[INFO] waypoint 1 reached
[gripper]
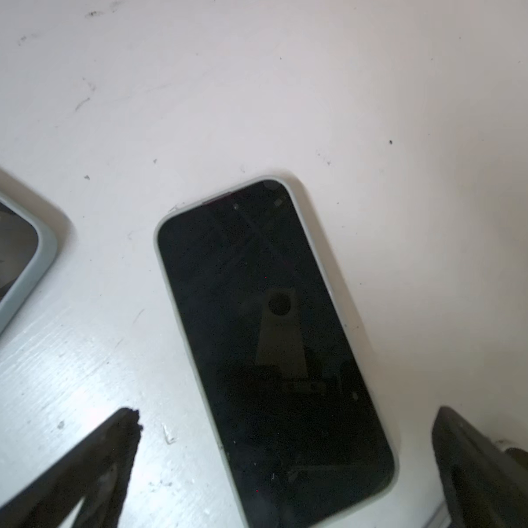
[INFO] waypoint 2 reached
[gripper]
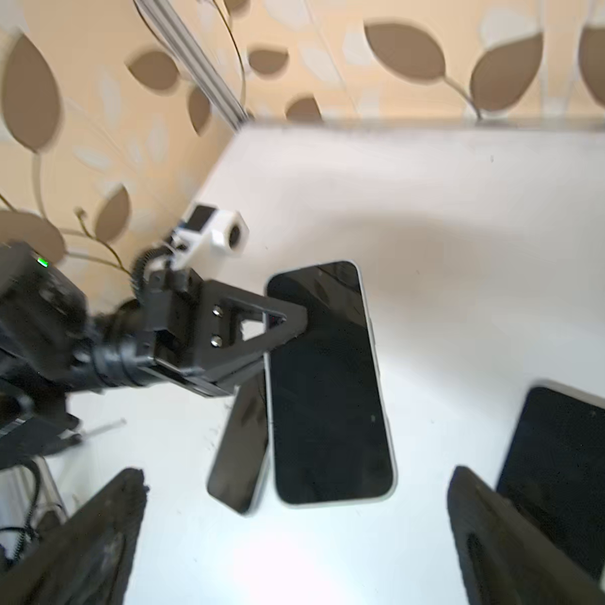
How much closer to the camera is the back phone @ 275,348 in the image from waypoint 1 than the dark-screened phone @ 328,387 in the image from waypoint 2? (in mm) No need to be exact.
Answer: 78 millimetres.
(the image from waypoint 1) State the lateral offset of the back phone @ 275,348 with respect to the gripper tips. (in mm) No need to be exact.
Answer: Left by 2 millimetres.
